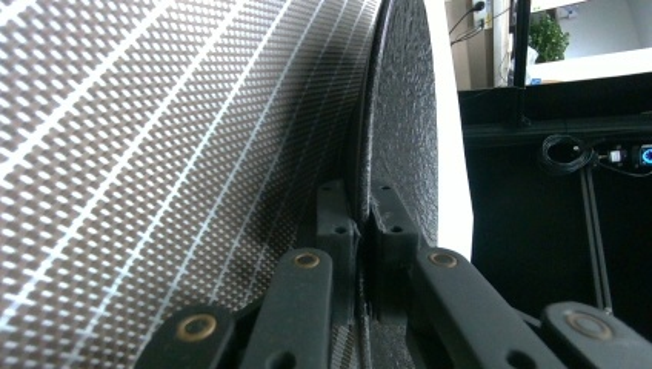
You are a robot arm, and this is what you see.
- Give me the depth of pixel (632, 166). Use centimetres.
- About 125.3 centimetres.
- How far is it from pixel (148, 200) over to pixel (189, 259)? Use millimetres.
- About 18 millimetres apart.
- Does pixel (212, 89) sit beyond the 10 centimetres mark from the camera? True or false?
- false
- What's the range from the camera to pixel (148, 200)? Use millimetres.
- About 69 millimetres.
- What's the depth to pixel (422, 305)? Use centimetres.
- 6.8 centimetres from the camera.
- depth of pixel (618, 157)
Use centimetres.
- The depth is 126.8 centimetres.
